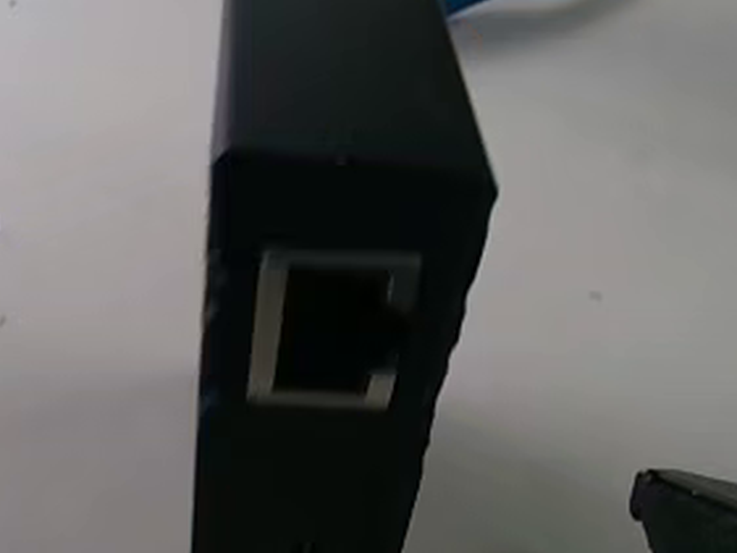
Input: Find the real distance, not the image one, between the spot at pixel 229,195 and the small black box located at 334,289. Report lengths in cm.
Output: 1.1 cm
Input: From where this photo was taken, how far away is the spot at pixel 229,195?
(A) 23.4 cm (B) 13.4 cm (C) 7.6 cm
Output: C
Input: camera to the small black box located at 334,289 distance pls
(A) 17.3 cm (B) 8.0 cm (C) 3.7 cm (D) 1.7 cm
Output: B
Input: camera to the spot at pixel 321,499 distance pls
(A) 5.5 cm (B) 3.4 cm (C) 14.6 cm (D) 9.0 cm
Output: D
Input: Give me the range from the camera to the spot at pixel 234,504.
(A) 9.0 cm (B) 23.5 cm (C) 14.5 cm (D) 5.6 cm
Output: A
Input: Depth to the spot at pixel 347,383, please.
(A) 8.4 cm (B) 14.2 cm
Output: A
